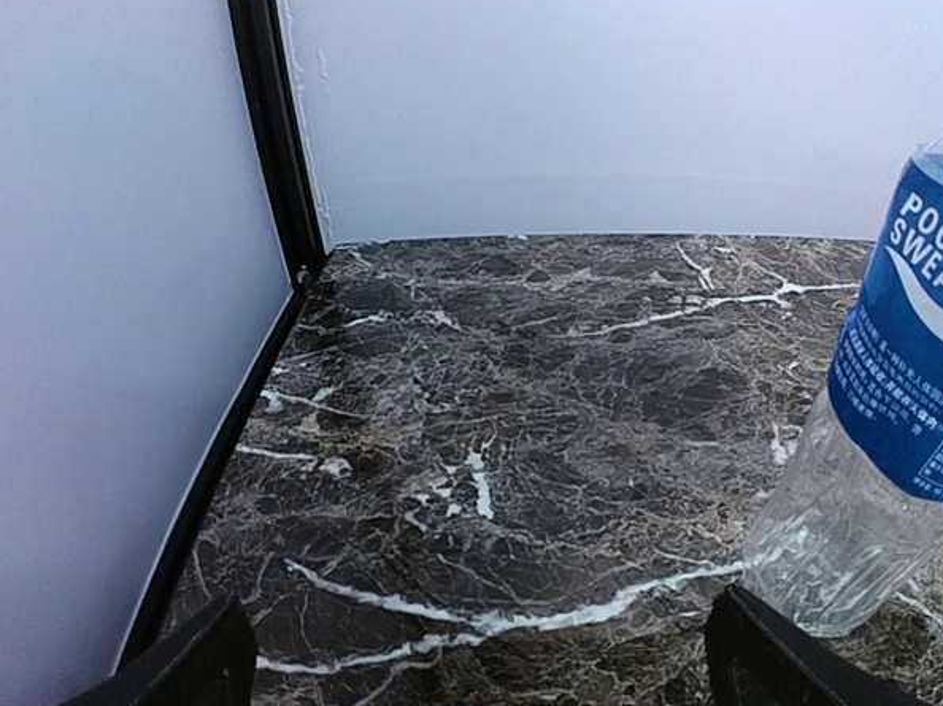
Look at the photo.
Someone who gets it right says the blue-labelled bottle seen at (x=886, y=473) is on which side of the gripper in the camera view, left or right?
Options: left | right
=> right
Does moving the blue-labelled bottle seen at (x=886, y=473) to the image centre require decreasing its x-coordinate?
Options: yes | no
=> yes
